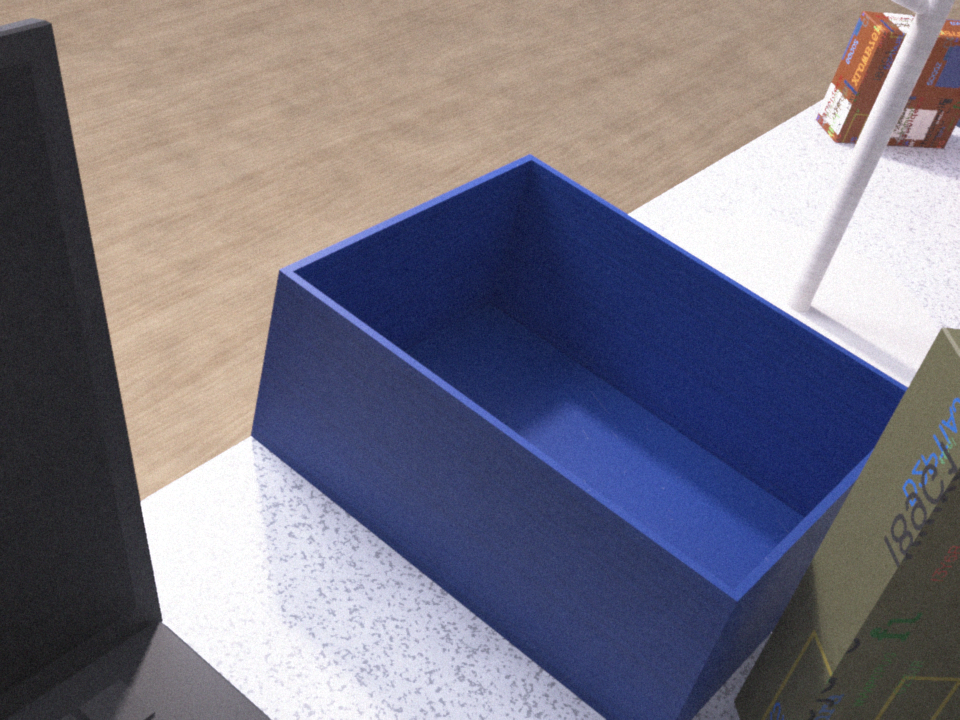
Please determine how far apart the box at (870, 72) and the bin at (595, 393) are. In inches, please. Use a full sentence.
The estimated distance from the bin at (595, 393) to the box at (870, 72) is 13.6 inches.
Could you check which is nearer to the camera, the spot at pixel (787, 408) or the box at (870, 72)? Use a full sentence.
Comparing the spot at pixel (787, 408) with the box at (870, 72), the nearer to the camera is the spot at pixel (787, 408).
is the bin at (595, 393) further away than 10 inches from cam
yes
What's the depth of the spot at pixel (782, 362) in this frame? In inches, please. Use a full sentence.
Along the camera's viewing axis, the spot at pixel (782, 362) is 21.7 inches out.
